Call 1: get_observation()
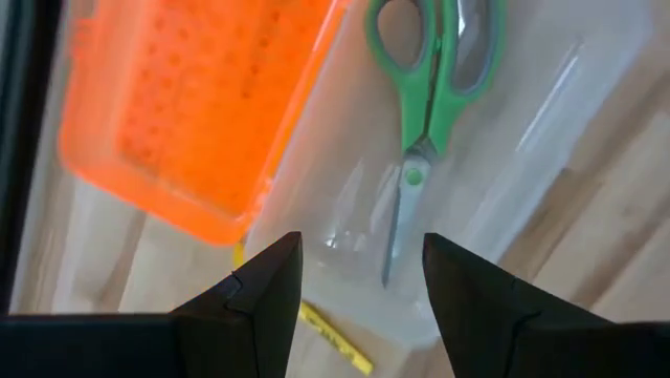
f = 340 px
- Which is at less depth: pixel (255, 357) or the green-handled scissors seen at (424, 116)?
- pixel (255, 357)
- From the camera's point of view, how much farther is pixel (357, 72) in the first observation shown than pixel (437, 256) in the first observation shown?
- ~113 mm
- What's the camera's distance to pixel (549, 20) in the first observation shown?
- ~188 mm
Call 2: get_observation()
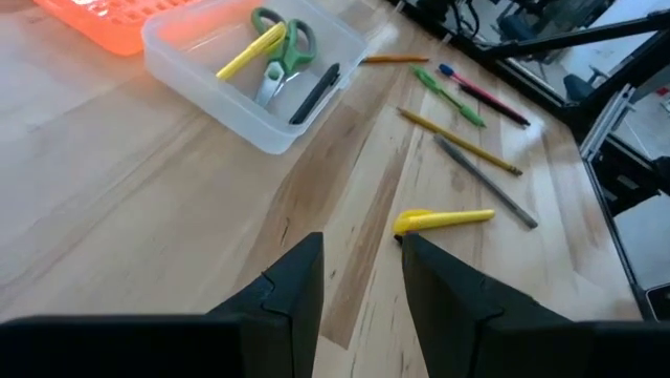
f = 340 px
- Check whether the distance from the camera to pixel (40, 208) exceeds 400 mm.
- no
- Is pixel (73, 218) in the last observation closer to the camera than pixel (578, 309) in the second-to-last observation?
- no
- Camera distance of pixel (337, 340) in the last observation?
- ~199 mm
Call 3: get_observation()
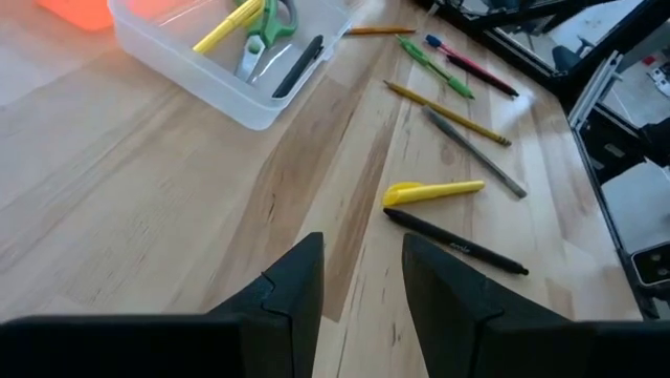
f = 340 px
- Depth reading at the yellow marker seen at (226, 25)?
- ~284 mm
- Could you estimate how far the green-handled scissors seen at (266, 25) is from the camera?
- ~323 mm
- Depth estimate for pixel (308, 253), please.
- ~88 mm
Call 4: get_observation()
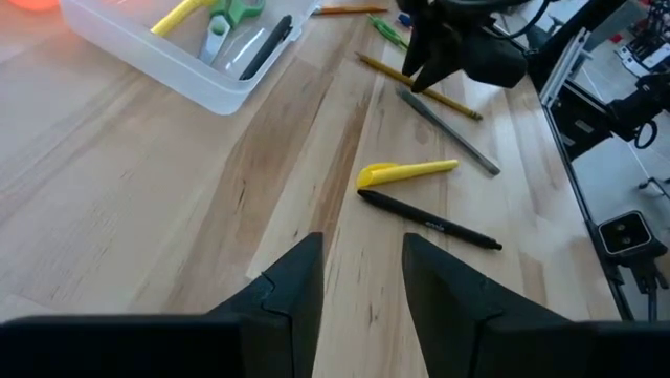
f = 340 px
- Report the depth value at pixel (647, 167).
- ~3517 mm
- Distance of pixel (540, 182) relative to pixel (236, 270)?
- ~402 mm
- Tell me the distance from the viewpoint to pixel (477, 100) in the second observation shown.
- ~543 mm
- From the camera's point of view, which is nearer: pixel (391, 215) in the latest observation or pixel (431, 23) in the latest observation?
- pixel (391, 215) in the latest observation
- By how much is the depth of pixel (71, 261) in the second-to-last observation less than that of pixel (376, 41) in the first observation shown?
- 33 mm
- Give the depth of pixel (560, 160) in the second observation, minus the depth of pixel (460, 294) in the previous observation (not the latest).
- 480 mm
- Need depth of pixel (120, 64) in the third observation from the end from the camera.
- ~254 mm
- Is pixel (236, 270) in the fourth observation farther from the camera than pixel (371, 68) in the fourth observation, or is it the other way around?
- pixel (371, 68) in the fourth observation
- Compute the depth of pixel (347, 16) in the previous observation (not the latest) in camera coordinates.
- ~370 mm
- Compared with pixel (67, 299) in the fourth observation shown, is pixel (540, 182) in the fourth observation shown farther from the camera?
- yes
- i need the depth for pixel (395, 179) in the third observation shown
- ~301 mm
